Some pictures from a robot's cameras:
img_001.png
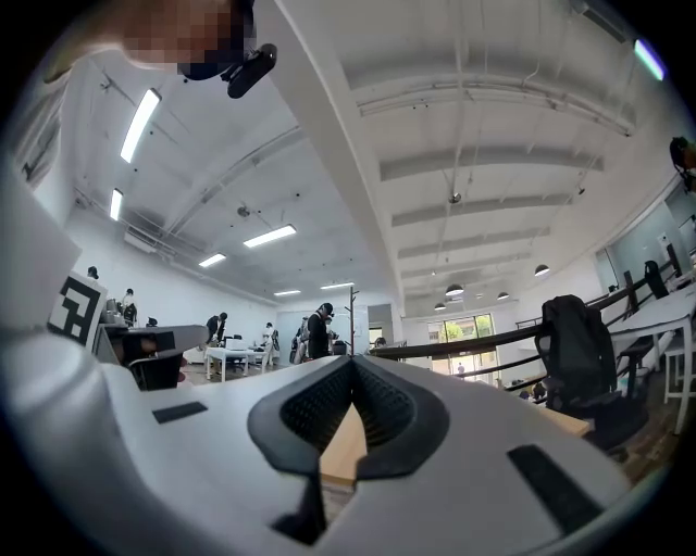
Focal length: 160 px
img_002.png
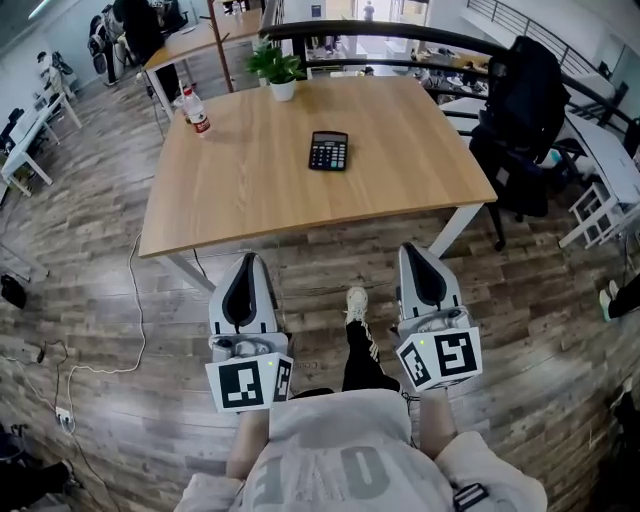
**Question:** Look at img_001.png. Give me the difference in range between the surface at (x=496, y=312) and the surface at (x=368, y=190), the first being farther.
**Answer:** By about 4.22 m.

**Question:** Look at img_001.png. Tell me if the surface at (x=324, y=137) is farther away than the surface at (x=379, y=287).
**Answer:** nope

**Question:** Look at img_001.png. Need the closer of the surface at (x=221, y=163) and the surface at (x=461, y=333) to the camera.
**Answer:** Should be the surface at (x=221, y=163).

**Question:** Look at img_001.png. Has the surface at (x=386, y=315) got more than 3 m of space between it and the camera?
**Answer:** yep

